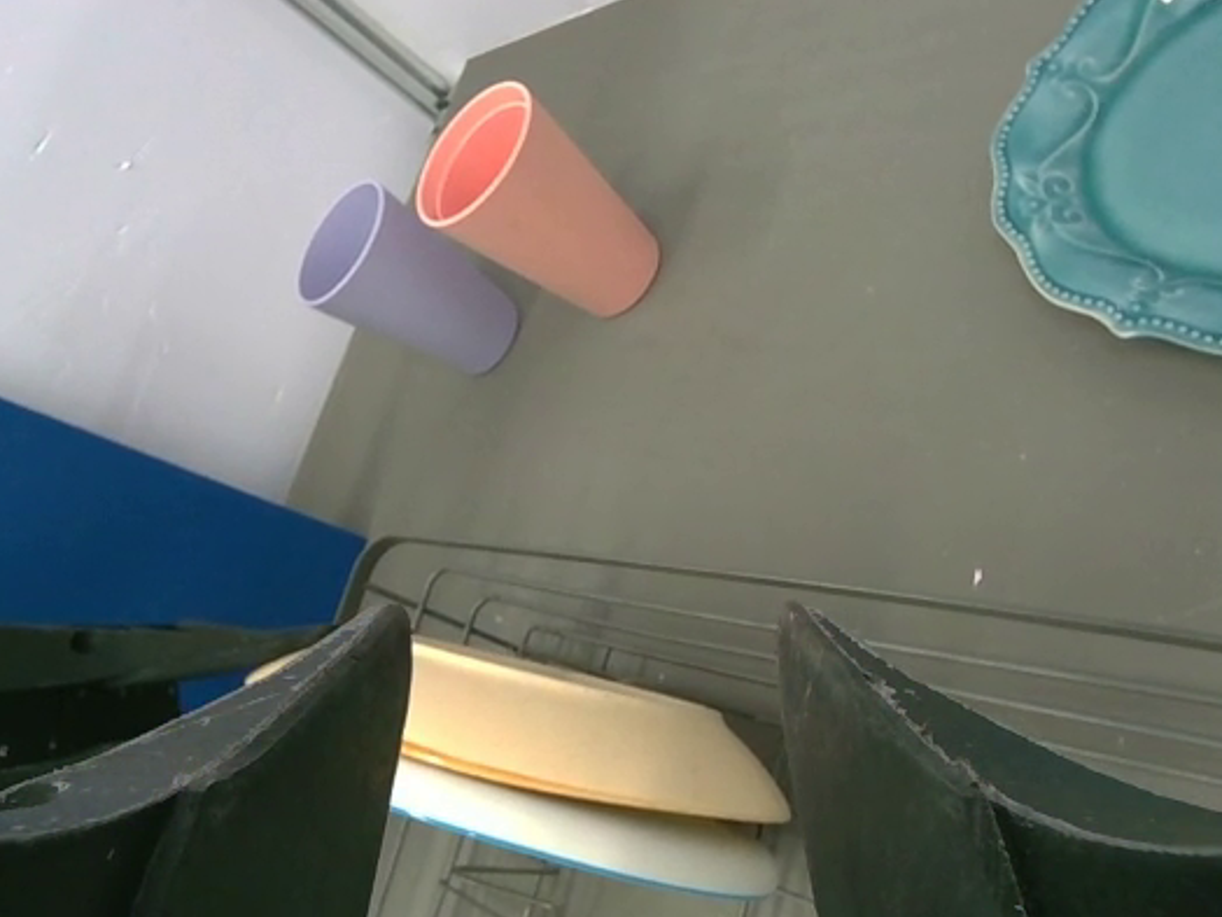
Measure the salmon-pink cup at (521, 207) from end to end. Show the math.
True span ≈ 14.2 cm
Opposite edges: (449, 125), (615, 314)
Span in the image = √((615 - 449)² + (314 - 125)²) = 252 px
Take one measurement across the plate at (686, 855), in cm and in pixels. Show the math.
True span ≈ 1.8 cm
Opposite edges: (578, 868), (591, 804)
Span in the image = √((591 - 578)² + (868 - 804)²) = 65 px
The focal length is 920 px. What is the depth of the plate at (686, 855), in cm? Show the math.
Depth = focal length · true span / span in the image = 920 · 1.8 / 65 = 25.5 cm
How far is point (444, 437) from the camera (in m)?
0.641
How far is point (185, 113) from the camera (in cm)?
74.9
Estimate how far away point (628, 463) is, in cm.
51.0
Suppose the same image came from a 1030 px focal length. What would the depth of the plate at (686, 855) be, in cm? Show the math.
Depth = focal length · true span / span in the image = 1030 · 1.8 / 65 = 28.5 cm
